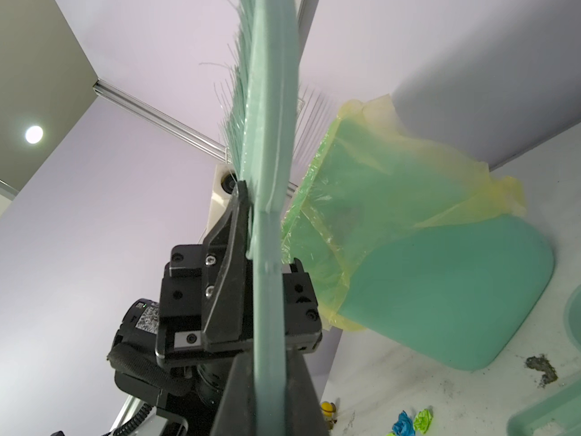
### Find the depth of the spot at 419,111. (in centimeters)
Roughly 50.1 cm from the viewpoint.

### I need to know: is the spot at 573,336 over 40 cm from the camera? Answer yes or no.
no

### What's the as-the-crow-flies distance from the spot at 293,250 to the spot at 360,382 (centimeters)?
They're about 41.2 cm apart.

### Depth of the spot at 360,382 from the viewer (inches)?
Looks like 24.1 in.

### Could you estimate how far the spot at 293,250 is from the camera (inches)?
It's 12.5 in away.

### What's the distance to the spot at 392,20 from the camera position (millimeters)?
Maybe 397 mm.

